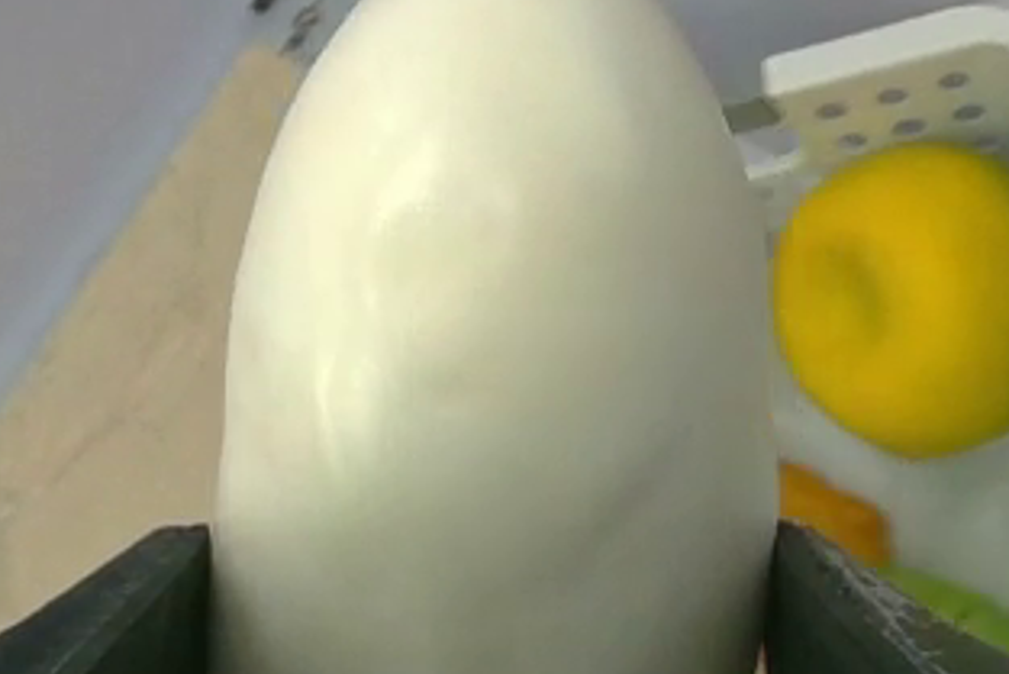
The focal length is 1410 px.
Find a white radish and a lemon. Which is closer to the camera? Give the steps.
White radish: pixel (494, 349), depth ≈ 11.3 cm
Lemon: pixel (923, 291), depth ≈ 31.5 cm
Compare the depths: 11.3 < 31.5
Closer to the camera: white radish
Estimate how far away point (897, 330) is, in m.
0.319
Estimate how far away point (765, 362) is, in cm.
13.4
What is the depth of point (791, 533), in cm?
13.8
